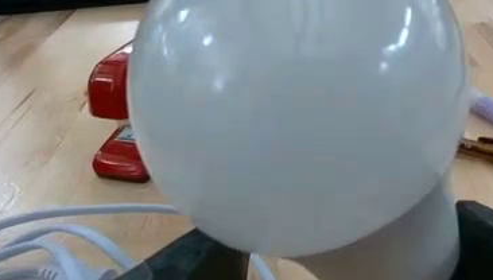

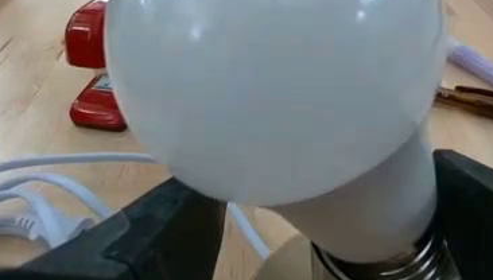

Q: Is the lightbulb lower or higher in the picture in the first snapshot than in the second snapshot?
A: Lower.
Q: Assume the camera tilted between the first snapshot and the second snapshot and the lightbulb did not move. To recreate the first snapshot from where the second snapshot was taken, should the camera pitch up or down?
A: Up.
